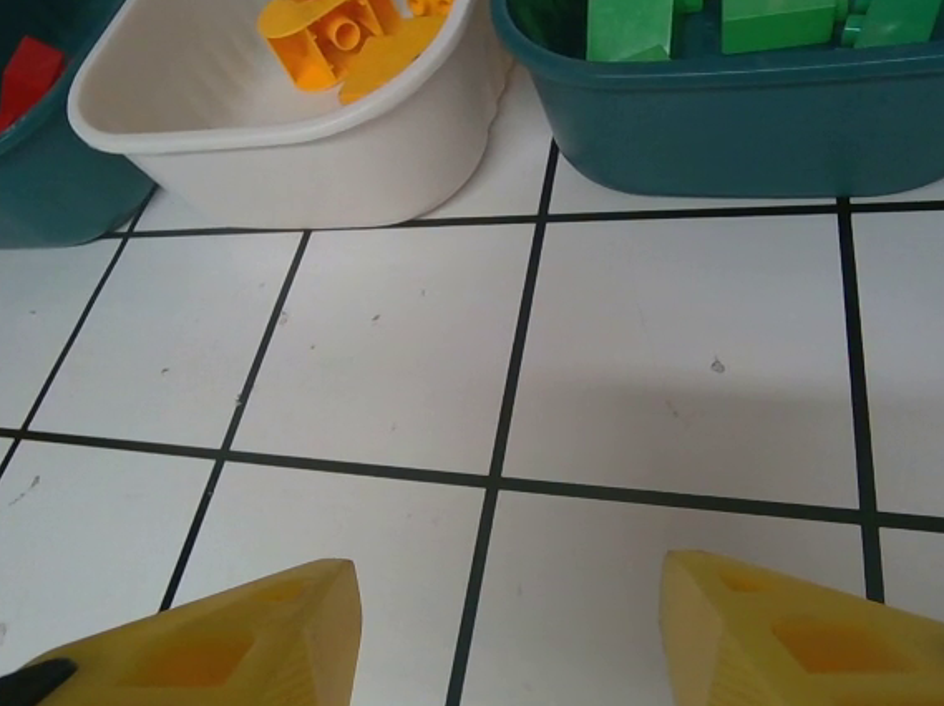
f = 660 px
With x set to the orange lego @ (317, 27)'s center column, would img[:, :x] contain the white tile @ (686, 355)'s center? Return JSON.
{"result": "no"}

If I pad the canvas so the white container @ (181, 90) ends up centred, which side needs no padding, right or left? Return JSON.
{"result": "right"}

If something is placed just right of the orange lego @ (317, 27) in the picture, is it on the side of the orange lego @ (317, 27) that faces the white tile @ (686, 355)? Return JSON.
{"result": "yes"}

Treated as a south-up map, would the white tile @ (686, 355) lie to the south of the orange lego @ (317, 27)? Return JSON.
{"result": "no"}

